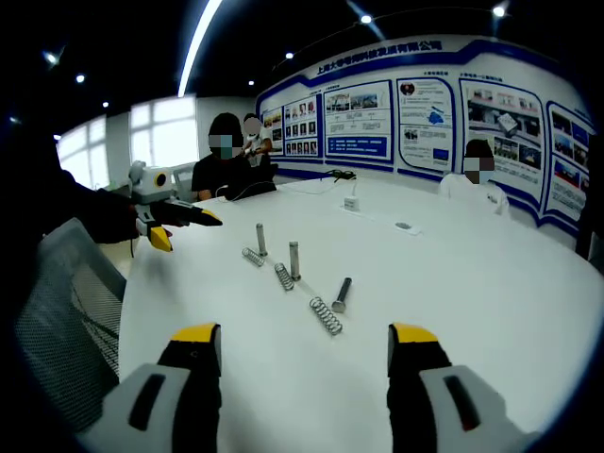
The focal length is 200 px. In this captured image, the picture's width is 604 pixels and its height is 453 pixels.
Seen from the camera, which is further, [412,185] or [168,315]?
[412,185]

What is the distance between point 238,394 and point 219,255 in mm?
265

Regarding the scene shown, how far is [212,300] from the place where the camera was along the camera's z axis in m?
0.234

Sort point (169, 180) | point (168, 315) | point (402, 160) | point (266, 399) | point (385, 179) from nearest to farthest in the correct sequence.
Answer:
point (266, 399)
point (168, 315)
point (169, 180)
point (402, 160)
point (385, 179)

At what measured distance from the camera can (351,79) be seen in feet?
6.584

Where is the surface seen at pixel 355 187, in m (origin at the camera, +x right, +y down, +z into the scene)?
(0.233, -0.213, 0.893)

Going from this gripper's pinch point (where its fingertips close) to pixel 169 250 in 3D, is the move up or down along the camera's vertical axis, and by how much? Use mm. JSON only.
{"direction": "up", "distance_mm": 39}

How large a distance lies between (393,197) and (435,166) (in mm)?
1473

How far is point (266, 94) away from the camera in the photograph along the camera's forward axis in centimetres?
364.8

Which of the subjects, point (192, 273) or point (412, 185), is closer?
point (192, 273)

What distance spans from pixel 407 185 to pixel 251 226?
2.071 metres

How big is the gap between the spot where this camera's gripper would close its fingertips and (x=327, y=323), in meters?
0.084

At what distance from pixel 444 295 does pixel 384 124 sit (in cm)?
230.6

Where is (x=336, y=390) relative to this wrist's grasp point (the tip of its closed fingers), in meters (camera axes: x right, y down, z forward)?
(0.022, 0.071, 0.003)

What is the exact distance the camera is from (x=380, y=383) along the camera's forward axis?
12.8cm

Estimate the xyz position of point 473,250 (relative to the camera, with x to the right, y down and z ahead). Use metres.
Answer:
(0.368, 0.038, 0.320)

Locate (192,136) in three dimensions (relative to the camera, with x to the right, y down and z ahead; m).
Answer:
(-2.488, -2.142, 3.520)

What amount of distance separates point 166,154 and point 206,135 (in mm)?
1008

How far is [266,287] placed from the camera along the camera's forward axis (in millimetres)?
264

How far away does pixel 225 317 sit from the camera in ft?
0.683

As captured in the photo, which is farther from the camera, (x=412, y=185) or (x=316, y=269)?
(x=412, y=185)

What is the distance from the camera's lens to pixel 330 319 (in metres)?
0.202

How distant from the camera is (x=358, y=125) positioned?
7.335 feet

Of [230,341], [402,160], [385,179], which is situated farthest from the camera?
[385,179]

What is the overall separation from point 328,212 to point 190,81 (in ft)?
14.921

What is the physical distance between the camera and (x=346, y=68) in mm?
1981

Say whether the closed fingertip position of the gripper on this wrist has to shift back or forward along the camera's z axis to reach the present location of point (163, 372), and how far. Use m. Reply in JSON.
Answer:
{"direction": "back", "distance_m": 0.080}
